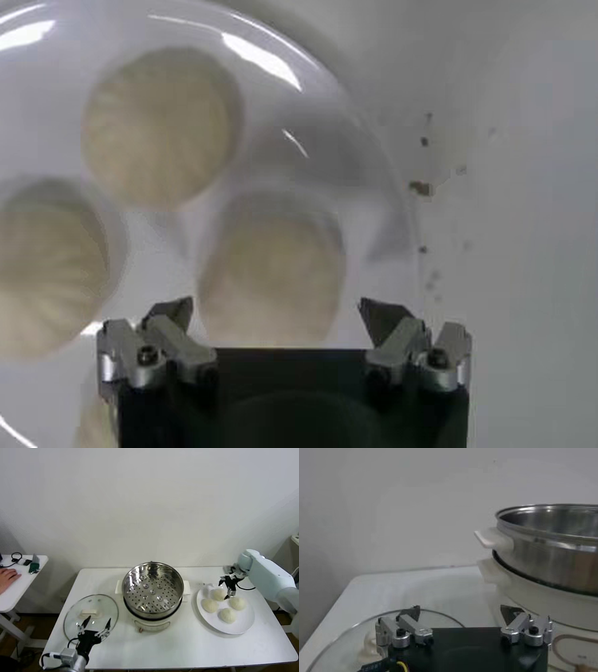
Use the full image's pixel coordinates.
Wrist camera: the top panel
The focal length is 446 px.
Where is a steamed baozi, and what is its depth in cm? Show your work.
Position in the image: (270, 268)
Opposite edges: (199, 281), (342, 281)
Apparent size = 342 - 199 = 143 px
Actual size ~ 8.5 cm
Distance from the camera = focal length * actual size / apparent size = 446 * 8.5 / 143 = 26.5 cm
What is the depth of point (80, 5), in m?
0.239
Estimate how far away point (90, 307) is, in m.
0.231
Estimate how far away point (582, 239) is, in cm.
28.8
